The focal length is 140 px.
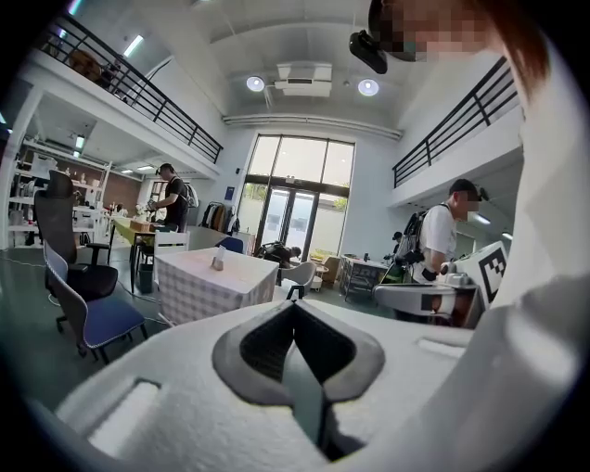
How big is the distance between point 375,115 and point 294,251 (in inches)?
198.96

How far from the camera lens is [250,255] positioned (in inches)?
171.51

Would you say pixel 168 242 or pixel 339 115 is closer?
pixel 168 242

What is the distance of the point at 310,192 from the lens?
4260mm

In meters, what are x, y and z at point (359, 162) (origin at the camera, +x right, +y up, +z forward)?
(2.011, 2.279, 3.834)

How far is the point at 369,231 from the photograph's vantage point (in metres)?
3.795

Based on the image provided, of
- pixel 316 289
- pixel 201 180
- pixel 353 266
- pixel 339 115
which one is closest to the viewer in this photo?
pixel 353 266

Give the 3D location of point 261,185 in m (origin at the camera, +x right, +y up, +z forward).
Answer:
(-1.155, 1.711, 4.543)

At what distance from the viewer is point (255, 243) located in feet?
14.822

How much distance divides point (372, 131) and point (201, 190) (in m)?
6.197

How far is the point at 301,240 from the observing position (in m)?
4.330

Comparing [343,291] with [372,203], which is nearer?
[343,291]

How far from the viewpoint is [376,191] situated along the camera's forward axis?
3756 millimetres

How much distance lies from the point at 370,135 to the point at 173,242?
5.665 meters

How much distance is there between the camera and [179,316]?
2.187ft

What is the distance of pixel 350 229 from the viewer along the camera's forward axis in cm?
388.0

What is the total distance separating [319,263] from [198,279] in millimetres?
3052

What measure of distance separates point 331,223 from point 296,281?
3051mm

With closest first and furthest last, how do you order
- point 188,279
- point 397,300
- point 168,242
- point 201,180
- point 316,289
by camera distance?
1. point 397,300
2. point 188,279
3. point 168,242
4. point 316,289
5. point 201,180

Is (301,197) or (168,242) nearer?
(168,242)

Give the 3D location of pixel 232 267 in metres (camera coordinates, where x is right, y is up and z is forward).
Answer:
(-0.433, -0.220, 0.912)

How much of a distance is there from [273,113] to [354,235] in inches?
184.60

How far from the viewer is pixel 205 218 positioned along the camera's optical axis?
3.878 metres
